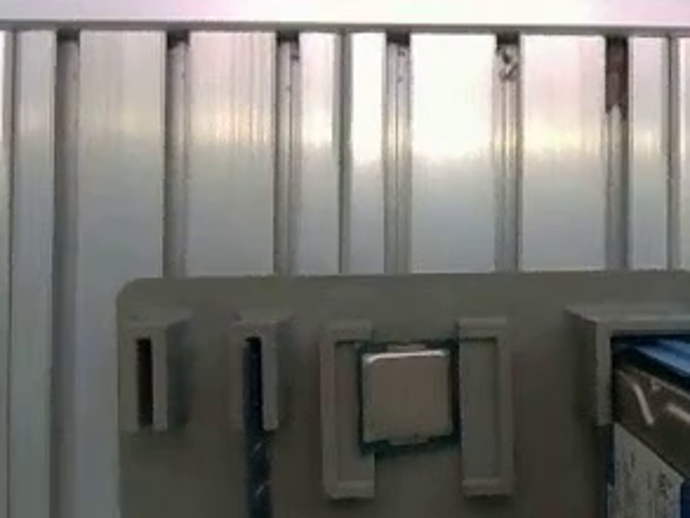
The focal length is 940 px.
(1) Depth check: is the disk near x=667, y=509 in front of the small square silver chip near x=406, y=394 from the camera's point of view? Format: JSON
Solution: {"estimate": true}
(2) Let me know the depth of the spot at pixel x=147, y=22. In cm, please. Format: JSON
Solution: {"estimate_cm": 34.5}
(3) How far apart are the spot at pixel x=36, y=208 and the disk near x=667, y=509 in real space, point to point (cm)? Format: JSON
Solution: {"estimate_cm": 23.9}
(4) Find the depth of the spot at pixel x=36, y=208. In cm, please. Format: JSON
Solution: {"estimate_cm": 34.7}
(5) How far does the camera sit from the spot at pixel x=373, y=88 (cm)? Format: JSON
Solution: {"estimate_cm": 33.8}
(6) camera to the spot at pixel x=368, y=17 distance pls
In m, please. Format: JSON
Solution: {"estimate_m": 0.338}
